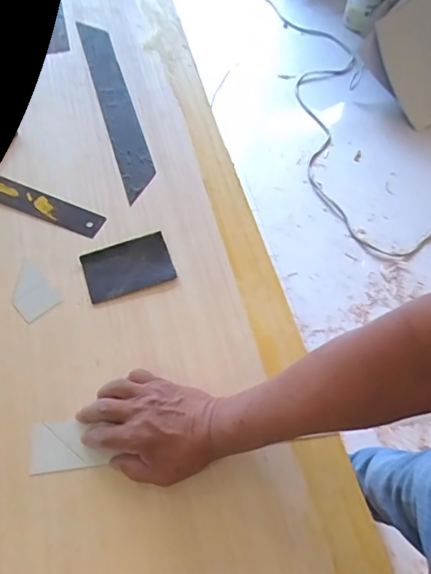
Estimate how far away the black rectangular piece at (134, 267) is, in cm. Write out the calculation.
Edge pixels: (85, 281), (169, 254)
Real size ≈ 11.8 cm
Size in the image = √((169 − 85)² + (281 − 254)²) = 88 px
Focal length ≈ 440 px
Distance = focal length × real size ÷ size in the image = 440 × 11.8 ÷ 88 = 59.0 cm
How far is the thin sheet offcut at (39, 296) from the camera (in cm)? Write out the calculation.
Edge pixels: (24, 262), (57, 304)
Real size ≈ 7.1 cm
Size in the image = √((57 − 24)² + (304 − 262)²) = 53 px
Distance = focal length × real size ÷ size in the image = 440 × 7.1 ÷ 53 = 58.9 cm
